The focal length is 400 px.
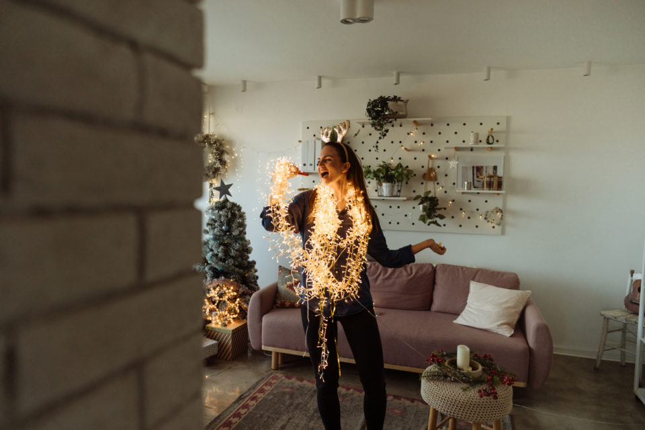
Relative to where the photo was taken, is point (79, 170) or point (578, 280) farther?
point (578, 280)

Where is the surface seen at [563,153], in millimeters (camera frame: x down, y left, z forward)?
(-591, -2317, 3891)

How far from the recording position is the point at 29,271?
0.91 feet

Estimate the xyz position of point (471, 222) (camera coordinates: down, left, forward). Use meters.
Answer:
(0.08, -1.52, 4.11)

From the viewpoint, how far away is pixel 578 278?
392 centimetres

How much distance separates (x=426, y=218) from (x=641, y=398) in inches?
85.1

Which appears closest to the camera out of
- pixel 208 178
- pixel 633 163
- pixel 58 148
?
pixel 58 148

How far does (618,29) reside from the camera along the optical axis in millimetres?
2930

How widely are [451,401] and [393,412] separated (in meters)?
0.85

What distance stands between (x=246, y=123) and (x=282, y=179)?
10.1 ft

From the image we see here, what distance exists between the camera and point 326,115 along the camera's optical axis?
4.49m

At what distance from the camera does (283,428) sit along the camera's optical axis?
258 cm

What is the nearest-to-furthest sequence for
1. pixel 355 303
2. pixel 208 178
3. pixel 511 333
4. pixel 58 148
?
pixel 58 148, pixel 355 303, pixel 511 333, pixel 208 178

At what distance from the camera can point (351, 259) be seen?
77.4 inches

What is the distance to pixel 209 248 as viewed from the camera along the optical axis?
3.92 m

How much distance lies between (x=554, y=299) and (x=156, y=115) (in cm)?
444

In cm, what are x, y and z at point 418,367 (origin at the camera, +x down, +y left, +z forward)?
(117, -74, 310)

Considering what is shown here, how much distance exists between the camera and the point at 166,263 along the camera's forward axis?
41 cm

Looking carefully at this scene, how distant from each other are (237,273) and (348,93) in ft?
7.33

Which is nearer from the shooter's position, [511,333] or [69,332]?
[69,332]

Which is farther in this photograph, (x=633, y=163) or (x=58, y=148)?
(x=633, y=163)

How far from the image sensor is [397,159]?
4281mm

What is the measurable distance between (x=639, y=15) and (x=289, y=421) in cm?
356
